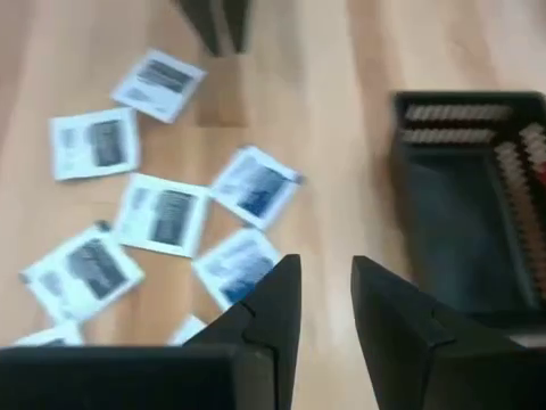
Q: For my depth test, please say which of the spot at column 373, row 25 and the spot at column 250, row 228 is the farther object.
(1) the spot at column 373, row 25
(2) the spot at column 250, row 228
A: (1) the spot at column 373, row 25
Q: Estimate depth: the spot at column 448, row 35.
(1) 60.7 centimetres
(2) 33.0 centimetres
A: (2) 33.0 centimetres
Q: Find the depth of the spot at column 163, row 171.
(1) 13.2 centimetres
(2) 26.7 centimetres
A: (2) 26.7 centimetres
